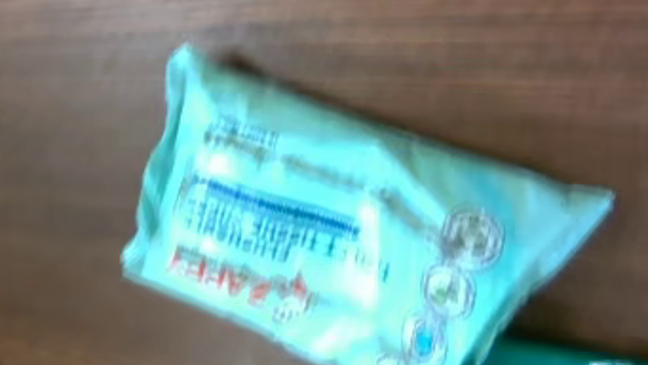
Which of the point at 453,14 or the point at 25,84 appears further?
the point at 25,84

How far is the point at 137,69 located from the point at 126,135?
0.081 ft

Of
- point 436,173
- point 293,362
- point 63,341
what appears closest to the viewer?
point 436,173

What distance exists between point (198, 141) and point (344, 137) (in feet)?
0.14

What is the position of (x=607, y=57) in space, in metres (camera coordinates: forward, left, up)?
(0.169, -0.069, 0.031)

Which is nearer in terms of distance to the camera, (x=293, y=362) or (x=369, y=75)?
(x=369, y=75)

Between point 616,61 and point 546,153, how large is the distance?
27 millimetres

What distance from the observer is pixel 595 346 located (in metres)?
0.18

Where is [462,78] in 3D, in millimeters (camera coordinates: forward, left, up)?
(179, -37, 28)

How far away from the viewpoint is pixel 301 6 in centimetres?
18.8

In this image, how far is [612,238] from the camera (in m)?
0.18

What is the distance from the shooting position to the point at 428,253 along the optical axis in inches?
6.75

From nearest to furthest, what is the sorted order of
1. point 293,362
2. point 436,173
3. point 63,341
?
point 436,173 < point 293,362 < point 63,341

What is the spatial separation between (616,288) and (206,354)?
13.2cm

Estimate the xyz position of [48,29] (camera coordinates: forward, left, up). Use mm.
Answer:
(217, 103, 58)

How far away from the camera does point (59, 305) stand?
0.24 meters

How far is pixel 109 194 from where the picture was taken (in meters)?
0.22

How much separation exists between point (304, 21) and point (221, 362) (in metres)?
0.12

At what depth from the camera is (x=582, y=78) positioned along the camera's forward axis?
0.561ft

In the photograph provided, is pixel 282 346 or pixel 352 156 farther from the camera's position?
pixel 282 346

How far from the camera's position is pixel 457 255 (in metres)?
0.17

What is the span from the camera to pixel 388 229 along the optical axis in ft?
0.56

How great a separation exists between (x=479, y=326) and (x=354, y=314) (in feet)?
0.11
